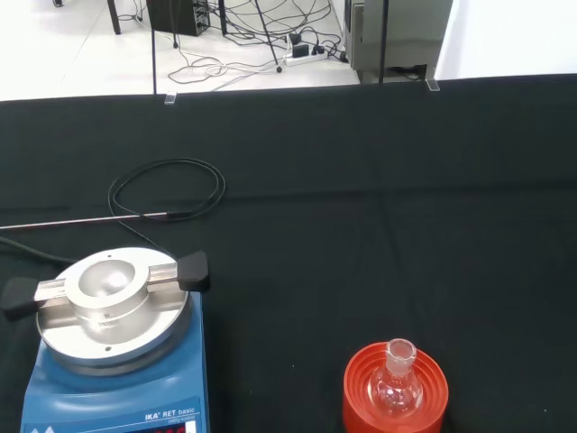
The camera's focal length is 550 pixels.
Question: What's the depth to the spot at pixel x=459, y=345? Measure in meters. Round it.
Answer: Close to 0.60 m.

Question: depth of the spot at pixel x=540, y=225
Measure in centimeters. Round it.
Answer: About 74 cm.

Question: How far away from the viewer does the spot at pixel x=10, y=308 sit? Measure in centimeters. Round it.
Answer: Depth: 51 cm.

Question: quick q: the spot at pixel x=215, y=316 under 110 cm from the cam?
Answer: yes

